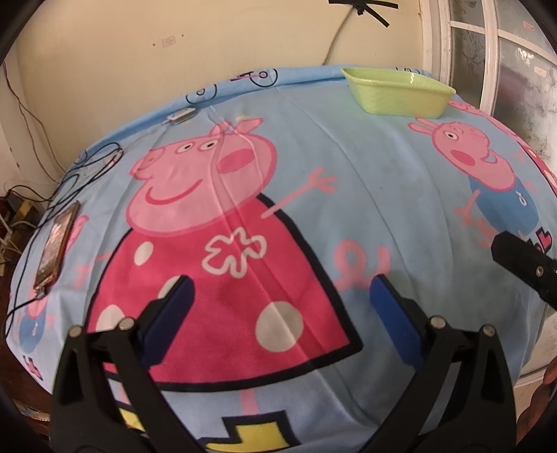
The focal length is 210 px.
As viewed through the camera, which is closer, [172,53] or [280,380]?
[280,380]

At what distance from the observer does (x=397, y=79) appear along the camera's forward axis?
311mm

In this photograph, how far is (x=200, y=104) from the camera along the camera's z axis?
0.43 m

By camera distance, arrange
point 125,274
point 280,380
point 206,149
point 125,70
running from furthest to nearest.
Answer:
point 125,70, point 206,149, point 125,274, point 280,380

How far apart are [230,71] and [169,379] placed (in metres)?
0.58

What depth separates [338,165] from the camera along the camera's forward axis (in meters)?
0.18

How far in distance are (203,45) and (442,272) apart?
595 millimetres

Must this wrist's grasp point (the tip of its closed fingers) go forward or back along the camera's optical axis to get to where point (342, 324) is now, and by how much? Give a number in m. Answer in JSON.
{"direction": "back", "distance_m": 0.034}

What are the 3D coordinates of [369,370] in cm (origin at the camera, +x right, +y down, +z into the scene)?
(4.2, 7.1, 7.8)

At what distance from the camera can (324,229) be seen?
13.8 centimetres

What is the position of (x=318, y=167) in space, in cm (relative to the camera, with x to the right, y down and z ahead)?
(3.3, -4.7, 18.4)

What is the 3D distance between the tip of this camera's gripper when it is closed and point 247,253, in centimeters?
2.6

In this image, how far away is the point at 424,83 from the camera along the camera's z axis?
27.0 cm

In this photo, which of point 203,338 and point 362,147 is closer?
point 203,338

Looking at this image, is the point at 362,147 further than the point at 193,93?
No

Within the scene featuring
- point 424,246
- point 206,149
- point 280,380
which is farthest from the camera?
point 206,149

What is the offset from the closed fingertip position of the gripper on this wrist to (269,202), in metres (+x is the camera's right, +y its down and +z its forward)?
(-0.009, -0.049, 0.033)

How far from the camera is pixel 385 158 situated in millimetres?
182

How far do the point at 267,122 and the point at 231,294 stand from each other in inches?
9.58

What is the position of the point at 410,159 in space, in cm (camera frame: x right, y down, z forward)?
(12.6, -6.1, 17.6)

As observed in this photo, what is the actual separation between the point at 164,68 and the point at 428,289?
62.4cm

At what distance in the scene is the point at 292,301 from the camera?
0.11m

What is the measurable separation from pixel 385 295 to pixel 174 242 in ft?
0.49

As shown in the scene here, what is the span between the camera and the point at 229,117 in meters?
0.33

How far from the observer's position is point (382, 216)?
0.14m

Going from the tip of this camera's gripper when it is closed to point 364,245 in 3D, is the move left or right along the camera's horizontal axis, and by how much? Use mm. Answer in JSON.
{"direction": "right", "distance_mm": 52}

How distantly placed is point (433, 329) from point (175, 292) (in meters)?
0.11
